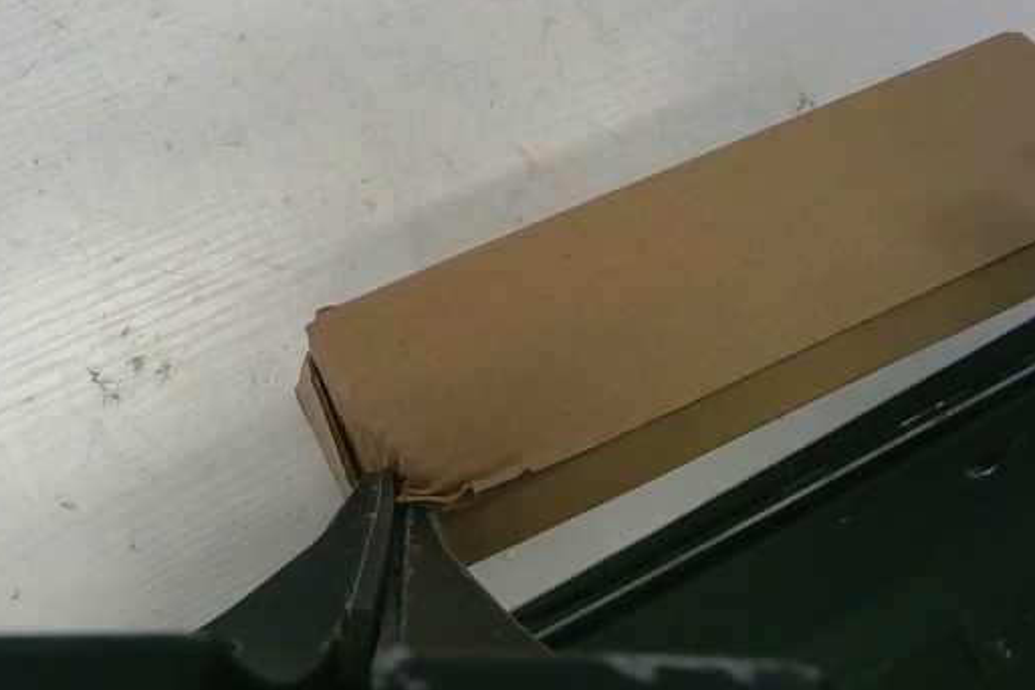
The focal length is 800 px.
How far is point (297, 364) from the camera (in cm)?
23.9
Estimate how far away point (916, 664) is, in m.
0.278
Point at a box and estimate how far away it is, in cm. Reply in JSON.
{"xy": [567, 360], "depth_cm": 15.6}
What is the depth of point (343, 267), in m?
0.241
